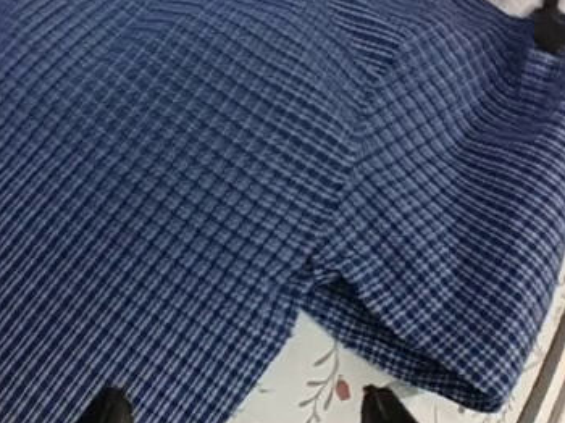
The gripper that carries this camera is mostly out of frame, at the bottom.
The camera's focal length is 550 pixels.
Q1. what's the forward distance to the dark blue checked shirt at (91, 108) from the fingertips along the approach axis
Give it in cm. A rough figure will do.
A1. 17

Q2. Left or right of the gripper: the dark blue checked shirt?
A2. left

